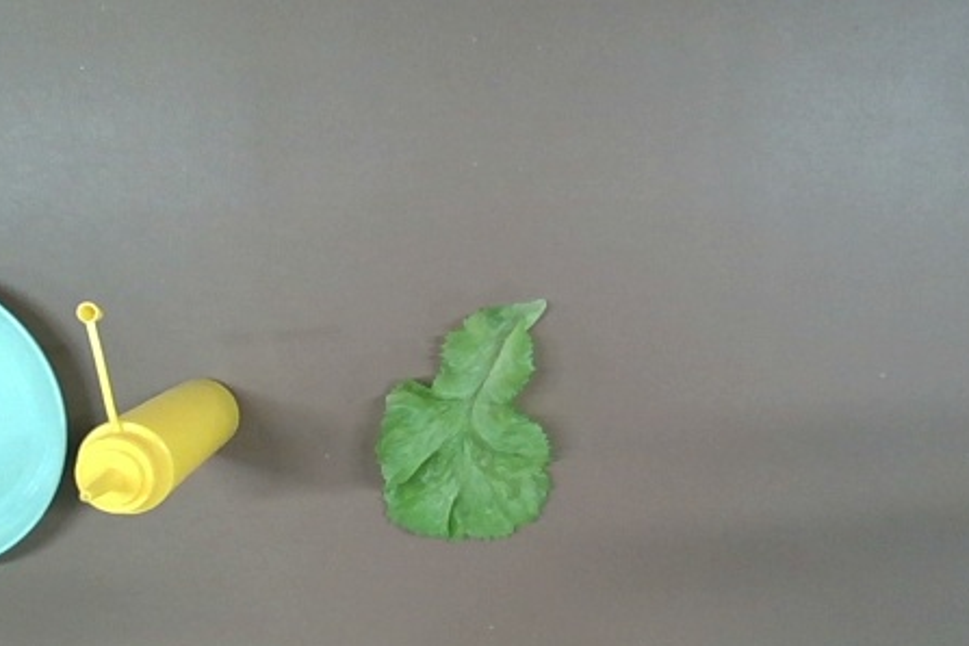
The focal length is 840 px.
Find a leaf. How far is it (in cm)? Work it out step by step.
Position in the image: (464, 458)
Endpoints: (460, 328), (466, 536)
Size in the image = sqrt((466 - 460)^2 + (536 - 328)^2) = 208 px
True size: about 13.9 cm
Depth = focal length * true size / size in the image = 840 * 13.9 / 208 = 56.1 cm
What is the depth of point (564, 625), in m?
0.586
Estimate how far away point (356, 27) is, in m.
0.504
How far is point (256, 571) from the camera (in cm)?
57.1
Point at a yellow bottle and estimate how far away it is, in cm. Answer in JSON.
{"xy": [146, 447], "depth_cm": 40.8}
